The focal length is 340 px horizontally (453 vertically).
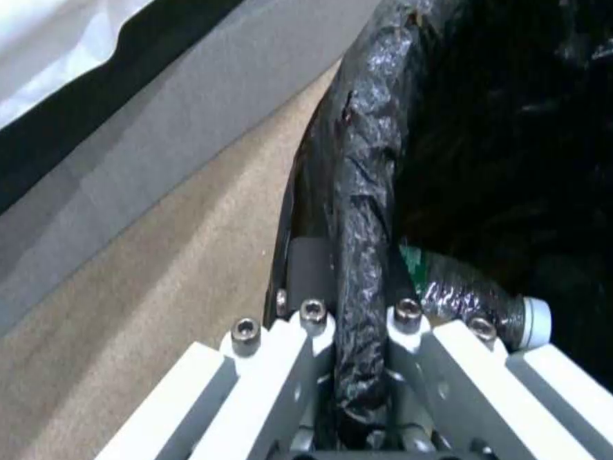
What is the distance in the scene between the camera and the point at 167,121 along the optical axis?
0.498m

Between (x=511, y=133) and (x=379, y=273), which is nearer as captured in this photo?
(x=379, y=273)

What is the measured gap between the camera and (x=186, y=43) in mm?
453

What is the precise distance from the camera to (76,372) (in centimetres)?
44.5

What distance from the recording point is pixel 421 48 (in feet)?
0.407

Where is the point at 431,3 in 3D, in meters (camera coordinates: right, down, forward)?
(0.047, -0.064, 0.126)

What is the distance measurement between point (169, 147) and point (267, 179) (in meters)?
0.170

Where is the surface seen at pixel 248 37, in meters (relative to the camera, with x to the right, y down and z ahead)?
(-0.094, -0.232, 0.543)

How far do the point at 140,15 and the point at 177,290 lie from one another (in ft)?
0.923

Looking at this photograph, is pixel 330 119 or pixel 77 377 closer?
pixel 330 119

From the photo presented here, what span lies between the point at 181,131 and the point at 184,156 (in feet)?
0.128

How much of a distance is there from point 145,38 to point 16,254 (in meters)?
0.258

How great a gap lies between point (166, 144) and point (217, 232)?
0.129 m

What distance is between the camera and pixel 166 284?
509mm

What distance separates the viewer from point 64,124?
1.111 feet

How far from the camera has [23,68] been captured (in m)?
0.248

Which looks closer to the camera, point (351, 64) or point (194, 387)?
point (194, 387)

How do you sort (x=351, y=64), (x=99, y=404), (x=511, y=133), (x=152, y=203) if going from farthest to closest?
(x=152, y=203)
(x=99, y=404)
(x=511, y=133)
(x=351, y=64)

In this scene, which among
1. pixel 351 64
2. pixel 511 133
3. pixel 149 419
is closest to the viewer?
pixel 149 419

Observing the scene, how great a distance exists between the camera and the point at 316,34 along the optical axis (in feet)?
2.203

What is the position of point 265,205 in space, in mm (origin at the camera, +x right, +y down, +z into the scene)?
(-72, -32, 587)

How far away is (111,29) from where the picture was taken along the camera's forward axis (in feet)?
0.975

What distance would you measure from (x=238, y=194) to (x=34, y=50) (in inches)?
14.15
